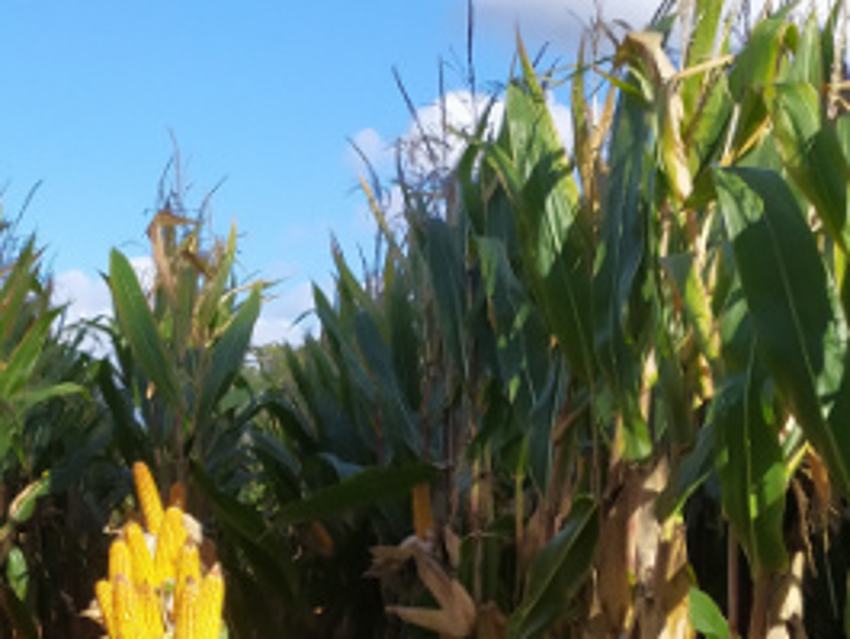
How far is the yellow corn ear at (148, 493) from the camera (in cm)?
316.6
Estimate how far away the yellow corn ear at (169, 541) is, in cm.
292.5
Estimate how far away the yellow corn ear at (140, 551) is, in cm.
261.5
